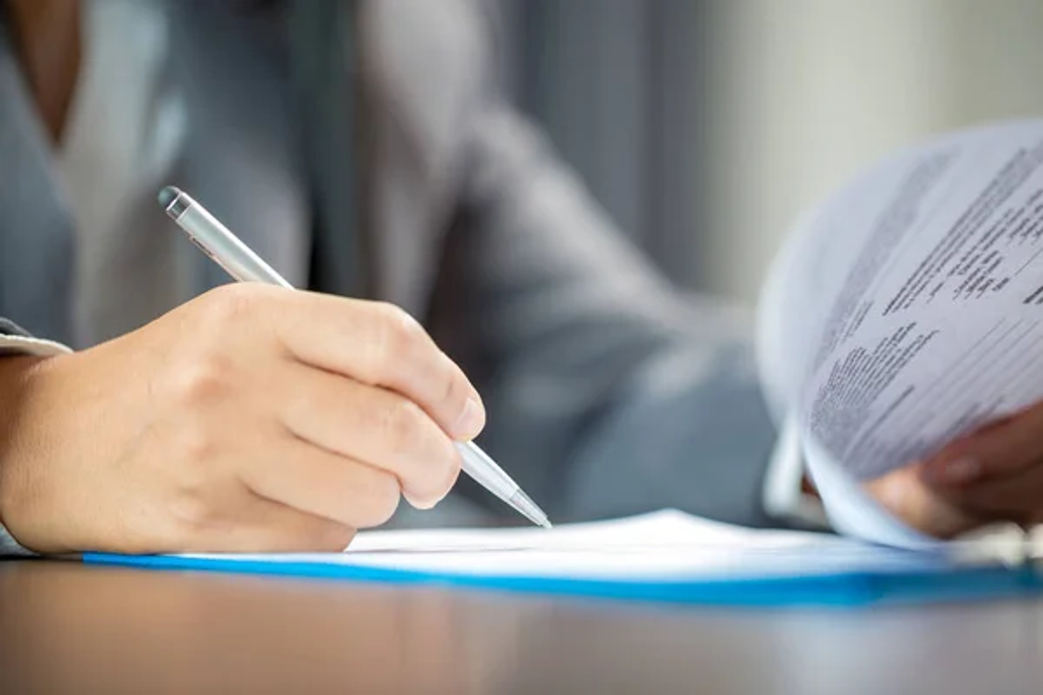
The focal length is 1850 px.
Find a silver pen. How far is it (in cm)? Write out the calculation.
Pixel: (265, 273)
Endpoints: (160, 193), (550, 527)
Apparent size = sqrt((550 - 160)^2 + (527 - 193)^2) = 513 px
Real size ≈ 13.5 cm
Depth = focal length * real size / apparent size = 1850 * 13.5 / 513 = 48.7 cm
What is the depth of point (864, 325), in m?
0.466
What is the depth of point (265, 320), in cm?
46.2
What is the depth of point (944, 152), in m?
0.500
